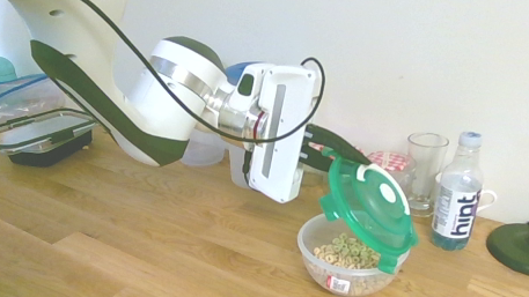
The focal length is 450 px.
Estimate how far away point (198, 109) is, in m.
0.61
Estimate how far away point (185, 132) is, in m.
0.61
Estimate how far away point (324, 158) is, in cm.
62.8
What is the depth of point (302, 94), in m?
0.60
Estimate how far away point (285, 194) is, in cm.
67.3
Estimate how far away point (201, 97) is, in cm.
61.2
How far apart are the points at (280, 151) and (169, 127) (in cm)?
15.9
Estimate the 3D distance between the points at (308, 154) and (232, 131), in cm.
11.6
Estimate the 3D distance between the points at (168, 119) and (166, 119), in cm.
0.3
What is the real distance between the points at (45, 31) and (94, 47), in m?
0.04
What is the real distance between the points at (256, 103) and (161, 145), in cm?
14.5
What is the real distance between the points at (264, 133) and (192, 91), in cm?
11.8
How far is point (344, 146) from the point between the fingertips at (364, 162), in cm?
3.5
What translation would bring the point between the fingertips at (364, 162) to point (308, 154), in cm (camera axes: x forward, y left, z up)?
2.6, 7.4, 1.4
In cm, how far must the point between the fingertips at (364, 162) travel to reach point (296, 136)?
10.0
